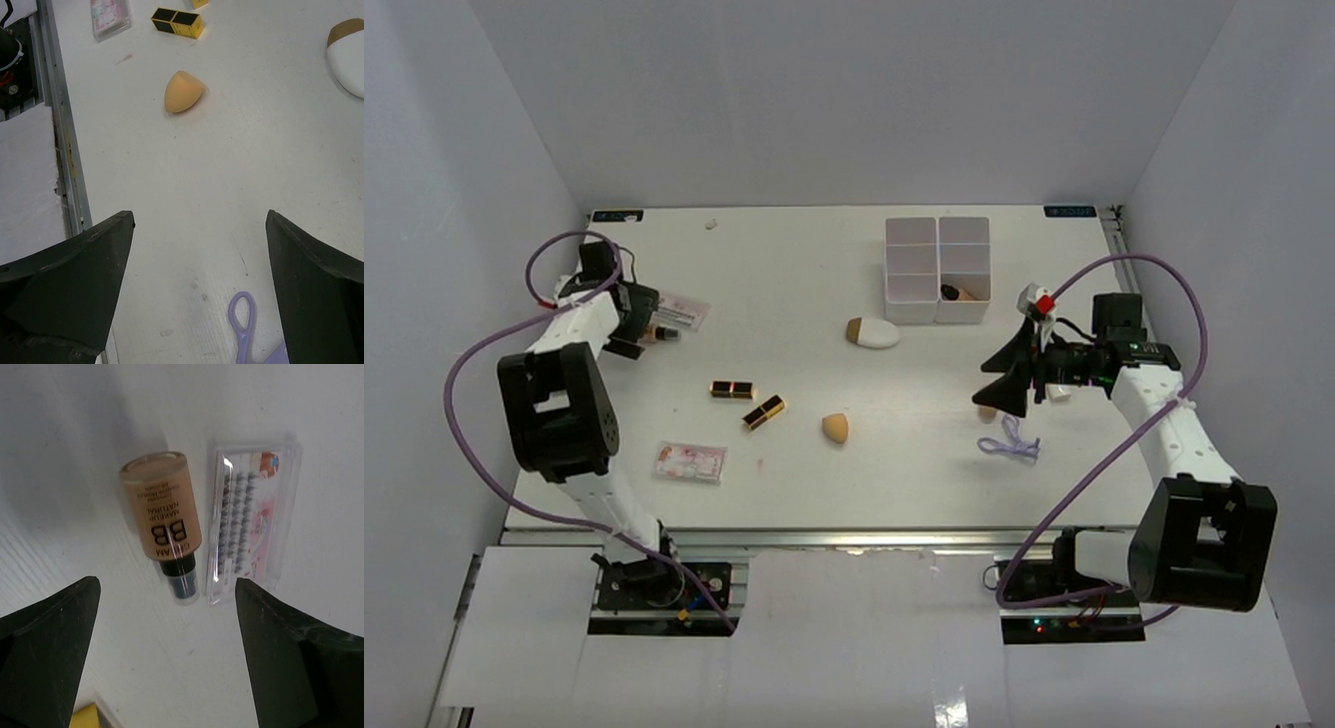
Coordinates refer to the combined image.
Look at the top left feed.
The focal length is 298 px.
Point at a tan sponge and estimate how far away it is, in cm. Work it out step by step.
Position in the image: (183, 91)
Endpoints: (168, 112), (194, 76)
Span in the image = sqrt((194 - 168)^2 + (112 - 76)^2) = 44 px
Physical span: about 5.3 cm
Distance from the camera = focal length * physical span / span in the image = 298 * 5.3 / 44 = 35.9 cm
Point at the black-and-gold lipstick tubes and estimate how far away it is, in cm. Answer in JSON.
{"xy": [177, 21], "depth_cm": 40.6}
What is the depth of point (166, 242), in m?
0.326
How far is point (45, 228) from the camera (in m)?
0.379
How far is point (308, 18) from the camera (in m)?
0.371
